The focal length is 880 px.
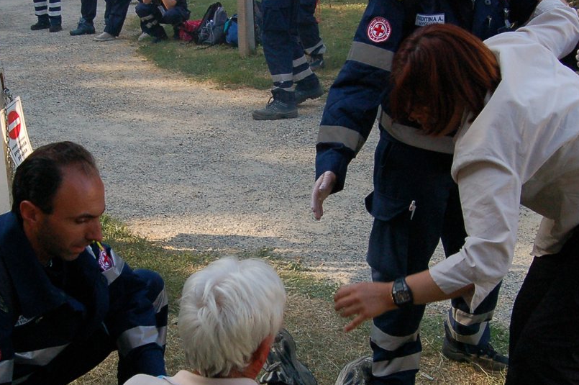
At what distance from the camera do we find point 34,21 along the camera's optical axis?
13.9m

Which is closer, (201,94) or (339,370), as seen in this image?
(339,370)

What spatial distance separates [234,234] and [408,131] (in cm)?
240

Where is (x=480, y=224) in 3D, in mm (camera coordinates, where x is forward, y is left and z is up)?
(2215, -475, -81)

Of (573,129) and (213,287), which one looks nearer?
(213,287)

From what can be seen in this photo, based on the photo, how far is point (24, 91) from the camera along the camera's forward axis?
8.89m

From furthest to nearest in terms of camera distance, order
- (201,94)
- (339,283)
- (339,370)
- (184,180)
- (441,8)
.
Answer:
(201,94) > (184,180) > (339,283) > (339,370) > (441,8)

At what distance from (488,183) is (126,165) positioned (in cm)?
467

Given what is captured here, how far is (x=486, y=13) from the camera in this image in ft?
9.83

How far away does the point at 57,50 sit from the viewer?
1124 cm

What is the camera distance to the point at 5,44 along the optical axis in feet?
38.5

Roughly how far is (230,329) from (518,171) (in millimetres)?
875

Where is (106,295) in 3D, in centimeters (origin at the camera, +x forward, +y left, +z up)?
(267, 56, -32)

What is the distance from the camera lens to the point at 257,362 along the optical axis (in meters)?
1.97

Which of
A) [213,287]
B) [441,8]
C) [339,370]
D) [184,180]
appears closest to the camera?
[213,287]

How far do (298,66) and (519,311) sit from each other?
5.18 metres

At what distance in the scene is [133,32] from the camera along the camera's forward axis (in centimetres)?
1229

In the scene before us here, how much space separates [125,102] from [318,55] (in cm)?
201

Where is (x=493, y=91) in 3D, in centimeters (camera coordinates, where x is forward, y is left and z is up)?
(232, -53, 26)

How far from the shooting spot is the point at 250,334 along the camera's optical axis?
1.89 m

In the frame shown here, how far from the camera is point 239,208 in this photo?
560 centimetres

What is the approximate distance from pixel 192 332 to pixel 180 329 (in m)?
0.07

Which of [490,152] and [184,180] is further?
[184,180]
